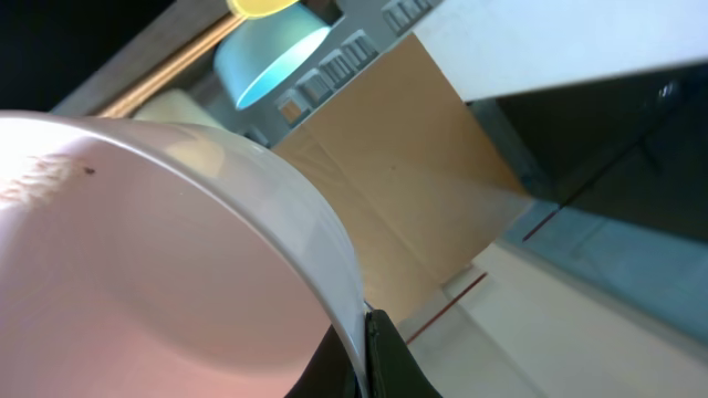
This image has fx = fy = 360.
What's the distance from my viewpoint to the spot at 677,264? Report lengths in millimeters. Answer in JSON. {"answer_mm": 1451}
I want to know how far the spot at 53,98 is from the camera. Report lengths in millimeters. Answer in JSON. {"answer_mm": 210}
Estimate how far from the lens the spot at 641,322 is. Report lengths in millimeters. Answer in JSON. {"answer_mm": 1342}
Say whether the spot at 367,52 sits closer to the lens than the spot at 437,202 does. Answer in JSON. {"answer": true}
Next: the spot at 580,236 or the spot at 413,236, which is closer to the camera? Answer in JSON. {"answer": "spot at 413,236"}
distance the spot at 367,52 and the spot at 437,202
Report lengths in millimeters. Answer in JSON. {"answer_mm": 729}
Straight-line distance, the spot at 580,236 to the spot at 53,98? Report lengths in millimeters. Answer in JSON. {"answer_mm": 2408}
